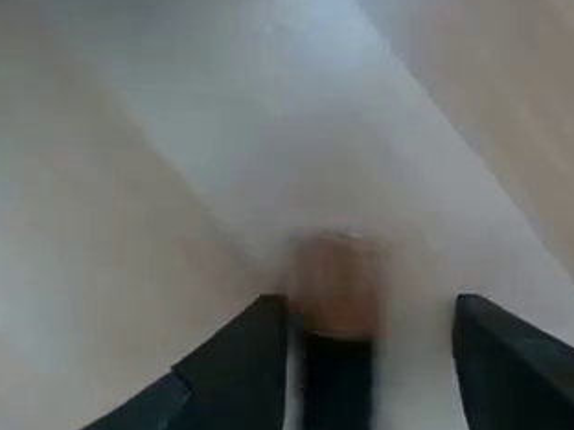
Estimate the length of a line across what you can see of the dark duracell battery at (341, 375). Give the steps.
True span ~ 1.3 cm
Endpoints: (298, 375), (372, 375)
Span in pixels = 372 - 298 = 74 px
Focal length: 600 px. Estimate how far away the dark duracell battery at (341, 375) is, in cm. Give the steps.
Distance from the camera = focal length * true span / span in pixels = 600 * 1.3 / 74 = 10.5 cm
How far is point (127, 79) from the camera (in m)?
0.106
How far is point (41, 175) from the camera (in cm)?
10.8
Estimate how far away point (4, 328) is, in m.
0.111
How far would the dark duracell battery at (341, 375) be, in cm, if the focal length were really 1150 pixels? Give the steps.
Distance from the camera = focal length * true span / span in pixels = 1150 * 1.3 / 74 = 20.2 cm
